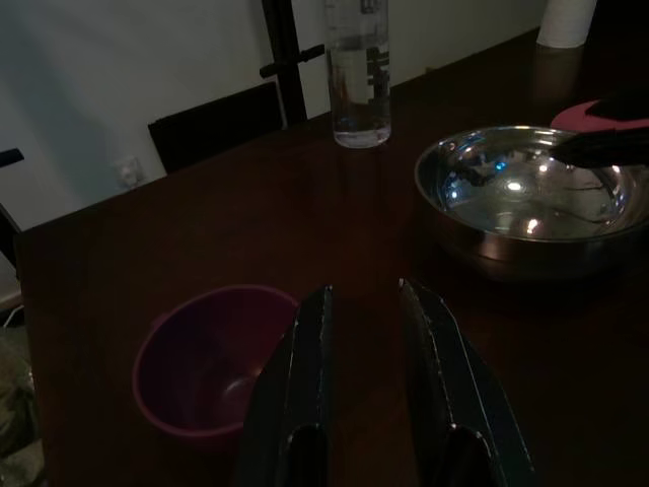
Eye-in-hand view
Q: Is the point at 157,250 at a shallower depth than the purple cup at 208,359?
A: no
Q: The point at 627,179 is how far from the purple cup at 208,359?
A: 322 mm
Q: Could you estimate how far the point at 53,314 is from the camera?
A: 356 mm
